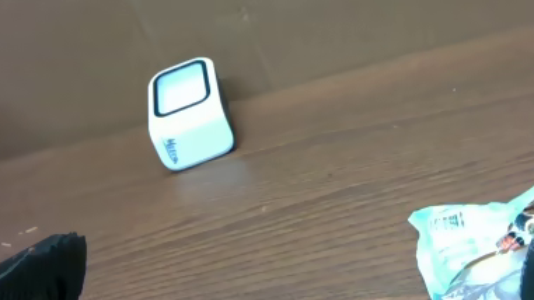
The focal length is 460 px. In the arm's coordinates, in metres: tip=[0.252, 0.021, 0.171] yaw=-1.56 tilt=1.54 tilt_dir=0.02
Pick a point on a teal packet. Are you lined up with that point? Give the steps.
Teal packet: at (473, 237)
Where the gripper would land if lowered straight down: below the picture
Error right in the picture ~ 0.060 m
Error up in the picture ~ 0.141 m
Picture right, in the arm's axes = (cos(yaw), sin(yaw)) = (cos(-1.56), sin(-1.56)) = (0.011, -1.000)
Picture up, in the arm's axes = (-sin(yaw), cos(yaw)) = (1.000, 0.011)
Move = error right * picture right + error up * picture up = 0.060 * (0.011, -1.000) + 0.141 * (1.000, 0.011) = (0.142, -0.058) m
New position = tip + move = (0.252, 0.021) + (0.142, -0.058) = (0.394, -0.037) m
Distance to move = sqrt(0.142**2 + (-0.058)**2) = 0.153 m
Lined up (within 0.02 m)? 0.153 >= 0.02, so no
